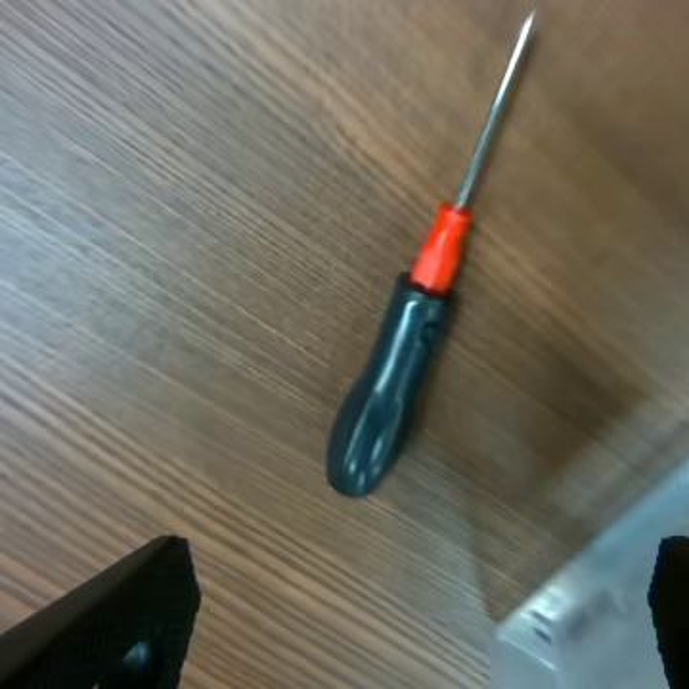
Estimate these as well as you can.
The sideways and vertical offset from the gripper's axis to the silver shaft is 2.4 cm to the right and 7.4 cm up.
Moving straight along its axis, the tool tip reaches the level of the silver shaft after 10.4 cm.
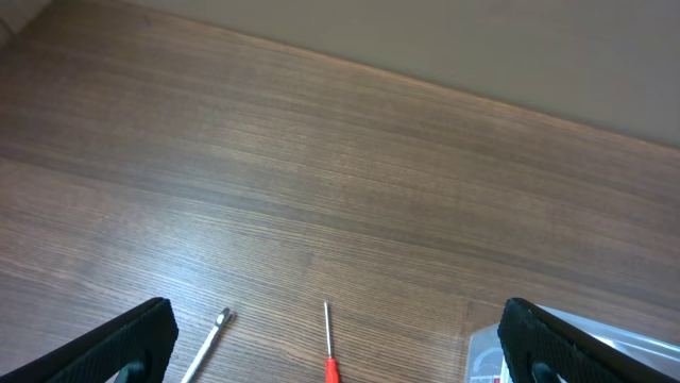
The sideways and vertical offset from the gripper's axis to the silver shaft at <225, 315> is 10.7 cm to the left and 17.1 cm down.
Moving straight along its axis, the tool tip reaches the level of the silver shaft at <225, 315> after 16.6 cm.
